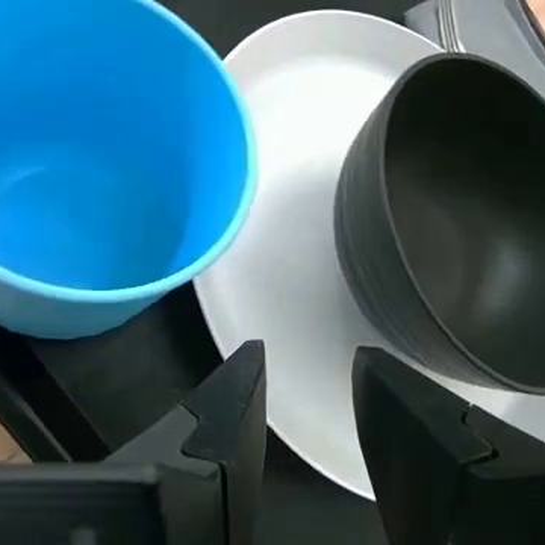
Query: hmm, the cup... left of my hand or right? Use a full sentence.
Result: For alignment with the cup, the direction of travel is left.
Query: Find the gripper-frame vertical offset from the pointing axis to the cup. Give it in cm. A rough figure will do. Use a full sentence.
Result: The vertical component of the cup's offset from the gripper axis, in the wrist image, is 3 cm up.
Query: In the direction the fingers point, how far is the cup ahead of the jaws in cm? A rough figure will do. Use a full sentence.
Result: The fingertips would draw even with the cup after a forward move of 9 cm.
